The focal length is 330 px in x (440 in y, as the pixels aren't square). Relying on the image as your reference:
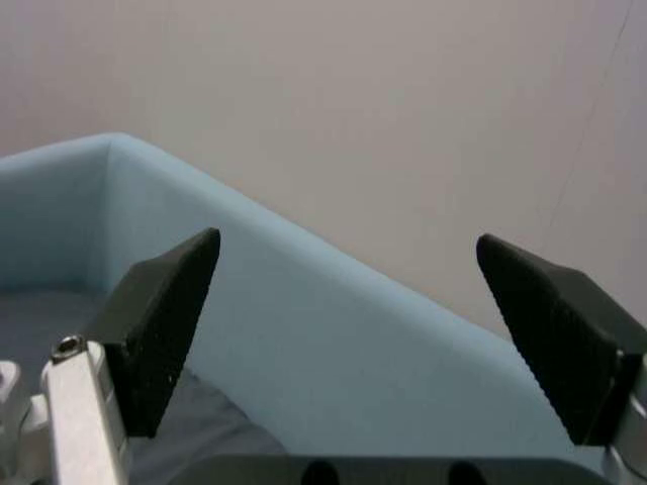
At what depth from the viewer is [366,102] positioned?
1.536ft

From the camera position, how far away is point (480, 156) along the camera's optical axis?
1.375 ft

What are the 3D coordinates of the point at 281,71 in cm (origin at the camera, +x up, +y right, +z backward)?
(20.7, -6.3, -52.0)

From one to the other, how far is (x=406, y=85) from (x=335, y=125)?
0.109 m

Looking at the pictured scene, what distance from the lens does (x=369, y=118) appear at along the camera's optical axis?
46.7cm

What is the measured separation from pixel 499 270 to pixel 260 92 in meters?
0.491

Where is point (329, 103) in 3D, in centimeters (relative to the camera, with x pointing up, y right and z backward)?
(15.8, 1.2, -48.9)

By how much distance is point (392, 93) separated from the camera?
45.5 centimetres

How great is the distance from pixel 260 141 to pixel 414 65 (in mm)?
251

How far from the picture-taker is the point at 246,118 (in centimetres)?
54.6

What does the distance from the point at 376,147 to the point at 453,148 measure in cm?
10.2

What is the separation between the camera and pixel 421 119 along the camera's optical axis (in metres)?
0.441

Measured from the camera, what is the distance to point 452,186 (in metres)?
0.431

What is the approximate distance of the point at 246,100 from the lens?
0.547 m

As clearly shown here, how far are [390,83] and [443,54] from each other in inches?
2.85

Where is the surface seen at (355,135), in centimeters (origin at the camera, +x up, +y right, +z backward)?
(11.8, 5.0, -47.5)

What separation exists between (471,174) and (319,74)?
245mm

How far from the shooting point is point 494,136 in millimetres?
417
